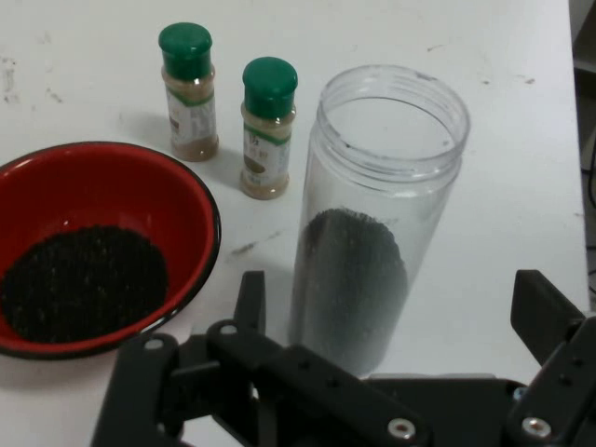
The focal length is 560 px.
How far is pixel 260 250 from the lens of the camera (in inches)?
15.84

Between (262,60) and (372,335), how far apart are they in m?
0.193

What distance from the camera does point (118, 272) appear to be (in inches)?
14.26

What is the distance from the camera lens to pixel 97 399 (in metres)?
0.324

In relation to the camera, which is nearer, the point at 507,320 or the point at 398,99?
the point at 398,99

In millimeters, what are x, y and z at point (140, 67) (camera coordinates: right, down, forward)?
(-149, -146, 532)

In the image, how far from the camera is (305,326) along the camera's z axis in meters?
0.317

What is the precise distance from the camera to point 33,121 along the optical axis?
47.3cm

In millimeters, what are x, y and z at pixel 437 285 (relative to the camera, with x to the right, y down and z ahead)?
(97, 44, 393)

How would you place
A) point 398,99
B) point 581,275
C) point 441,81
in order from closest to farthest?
point 398,99 < point 581,275 < point 441,81

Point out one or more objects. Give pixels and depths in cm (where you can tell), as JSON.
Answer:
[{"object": "red bowl", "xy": [140, 199], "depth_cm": 38.4}, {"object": "clear plastic jar", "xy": [372, 233]}]

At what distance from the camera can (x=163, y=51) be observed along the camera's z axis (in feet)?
1.269

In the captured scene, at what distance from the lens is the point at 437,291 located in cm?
39.0

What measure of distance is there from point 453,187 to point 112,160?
0.860 feet

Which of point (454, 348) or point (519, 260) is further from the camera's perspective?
point (519, 260)

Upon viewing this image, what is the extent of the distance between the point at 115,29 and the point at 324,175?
42.9 cm

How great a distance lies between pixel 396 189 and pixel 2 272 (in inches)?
10.29

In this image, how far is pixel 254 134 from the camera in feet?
1.270
